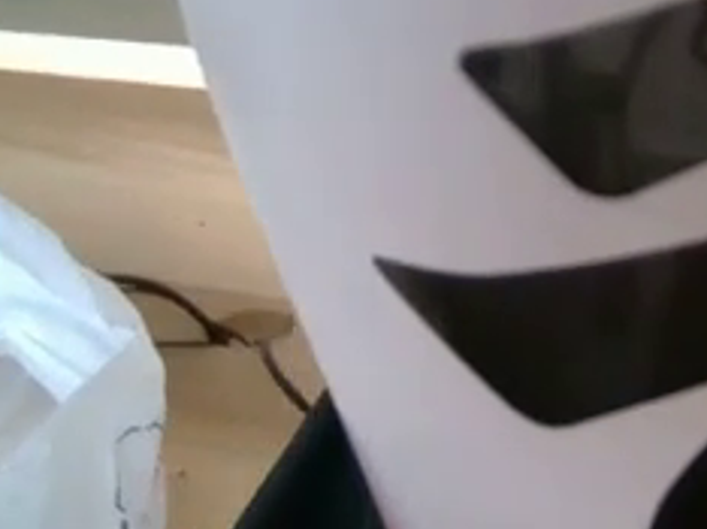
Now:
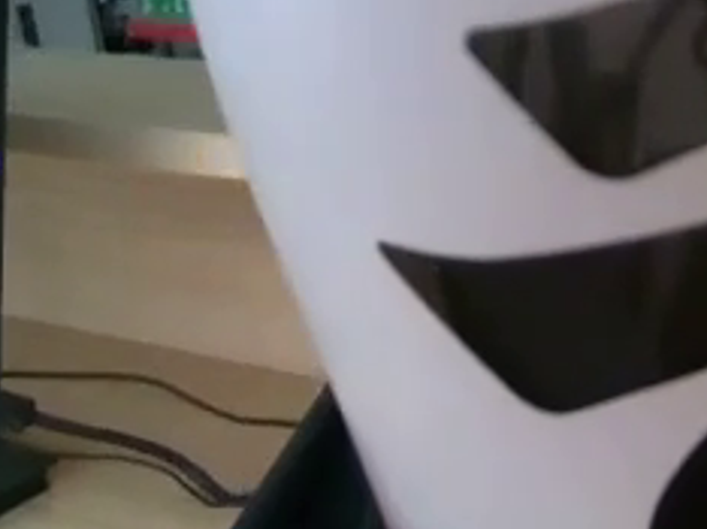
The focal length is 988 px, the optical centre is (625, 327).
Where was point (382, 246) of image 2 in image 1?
on the gripper
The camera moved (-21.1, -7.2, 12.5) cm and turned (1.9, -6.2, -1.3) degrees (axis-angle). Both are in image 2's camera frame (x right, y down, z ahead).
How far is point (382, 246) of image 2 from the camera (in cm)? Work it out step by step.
Same point in image 1: it moves with the camera, so can't triangulate
Estimated depth ~ 5.4 cm
